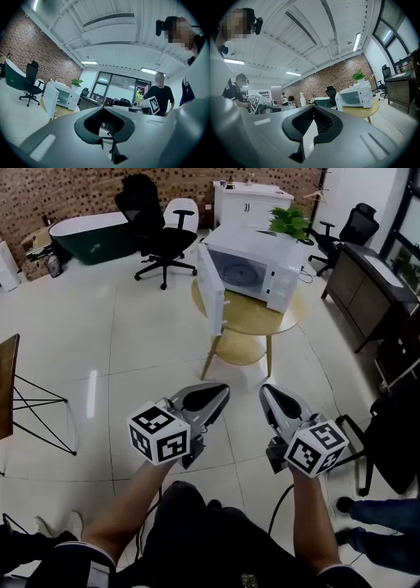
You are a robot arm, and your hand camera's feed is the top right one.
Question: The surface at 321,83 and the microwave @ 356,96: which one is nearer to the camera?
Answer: The microwave @ 356,96

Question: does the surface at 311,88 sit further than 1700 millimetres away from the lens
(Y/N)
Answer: Y

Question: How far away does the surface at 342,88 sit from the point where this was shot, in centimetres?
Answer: ~284.5 centimetres

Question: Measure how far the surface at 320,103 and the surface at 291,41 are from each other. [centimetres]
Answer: ~317.2 centimetres

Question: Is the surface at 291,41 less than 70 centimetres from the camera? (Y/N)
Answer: N

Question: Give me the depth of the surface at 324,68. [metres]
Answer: ~3.467 metres

